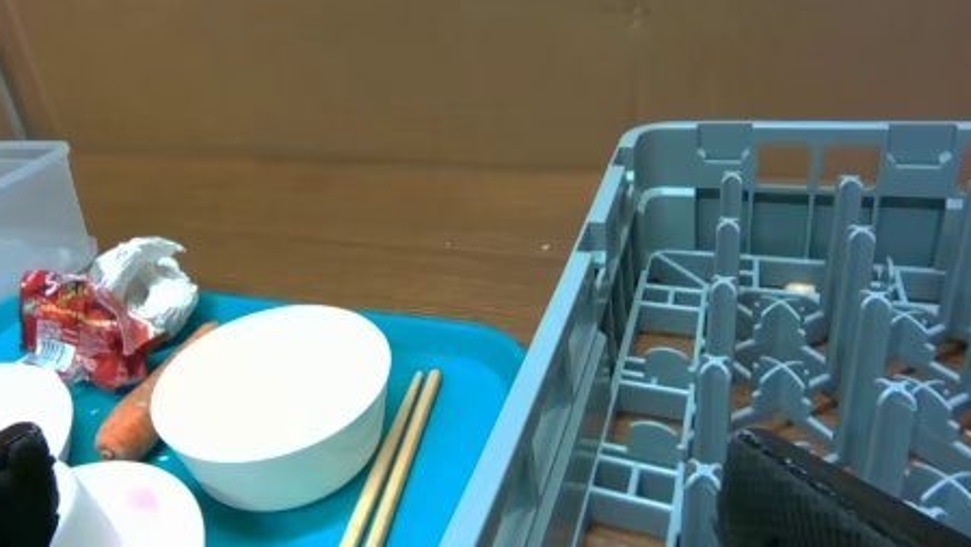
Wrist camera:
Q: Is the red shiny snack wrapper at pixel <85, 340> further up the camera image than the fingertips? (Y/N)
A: Y
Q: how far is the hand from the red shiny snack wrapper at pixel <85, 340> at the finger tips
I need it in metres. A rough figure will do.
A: About 0.41 metres
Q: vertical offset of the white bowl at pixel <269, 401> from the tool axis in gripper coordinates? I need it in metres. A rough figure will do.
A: Down 0.16 metres
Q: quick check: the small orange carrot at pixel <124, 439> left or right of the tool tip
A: Left
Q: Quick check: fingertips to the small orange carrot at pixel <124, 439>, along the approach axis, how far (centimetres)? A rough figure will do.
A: About 20 centimetres
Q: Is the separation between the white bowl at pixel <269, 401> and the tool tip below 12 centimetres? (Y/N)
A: N
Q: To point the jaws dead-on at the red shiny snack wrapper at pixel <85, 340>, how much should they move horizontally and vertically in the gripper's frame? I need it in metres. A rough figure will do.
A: Left 0.20 metres, down 0.20 metres
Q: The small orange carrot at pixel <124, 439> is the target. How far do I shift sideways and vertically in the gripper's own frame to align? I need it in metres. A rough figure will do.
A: Left 0.13 metres, down 0.19 metres
